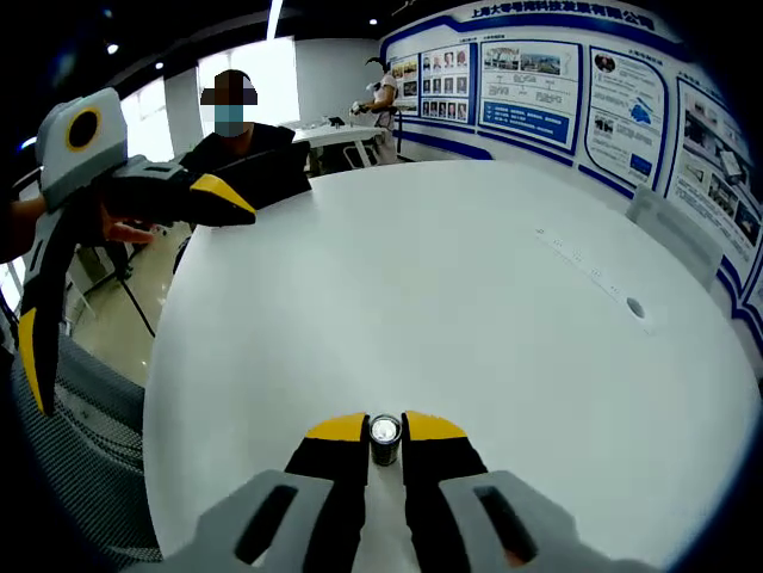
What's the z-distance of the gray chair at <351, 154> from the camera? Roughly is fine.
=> Approximately 202 cm.
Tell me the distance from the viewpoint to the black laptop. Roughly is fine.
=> Looks like 44 cm.
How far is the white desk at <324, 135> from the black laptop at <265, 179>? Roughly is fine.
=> 158 cm
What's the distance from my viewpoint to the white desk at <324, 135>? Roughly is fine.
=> Around 163 cm.
